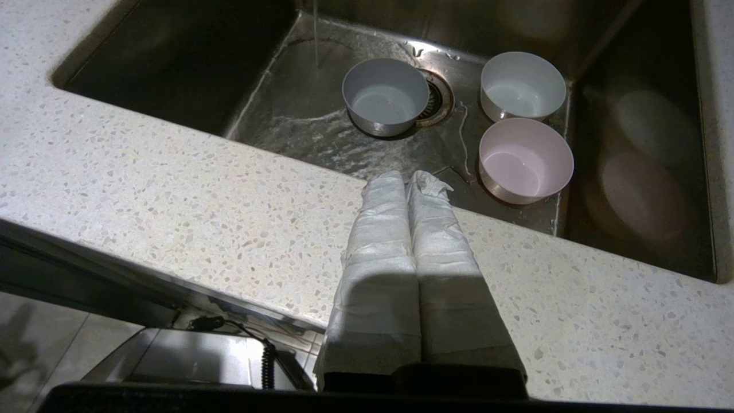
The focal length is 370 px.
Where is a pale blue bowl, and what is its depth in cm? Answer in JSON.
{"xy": [385, 94], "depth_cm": 55.3}
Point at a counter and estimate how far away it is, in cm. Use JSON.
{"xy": [171, 195], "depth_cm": 23.4}
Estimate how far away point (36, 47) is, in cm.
27.8
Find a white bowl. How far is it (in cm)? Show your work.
Location: (522, 85)
Edge pixels: (479, 87), (566, 85)
Apparent size = √((566 − 479)² + (87 − 85)²) = 87 px
True size ≈ 12.3 cm
Depth = focal length × true size / apparent size = 370 × 12.3 / 87 = 52.3 cm
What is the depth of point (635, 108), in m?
0.398
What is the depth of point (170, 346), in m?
0.759
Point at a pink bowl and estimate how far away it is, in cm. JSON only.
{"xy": [525, 160], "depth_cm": 50.7}
